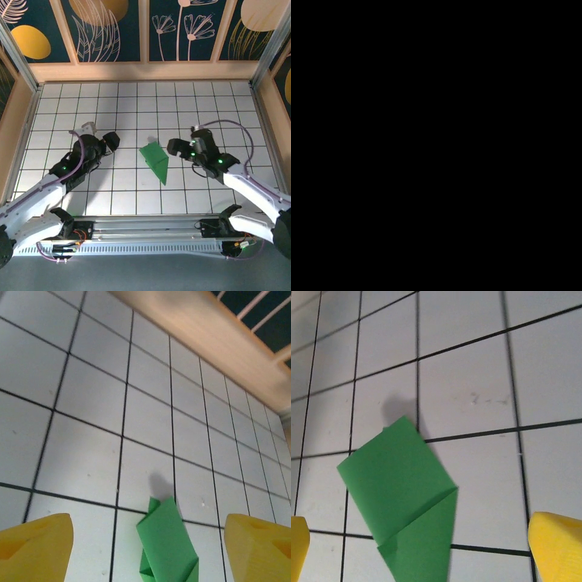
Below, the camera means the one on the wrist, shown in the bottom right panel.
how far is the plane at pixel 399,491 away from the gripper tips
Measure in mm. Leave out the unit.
153
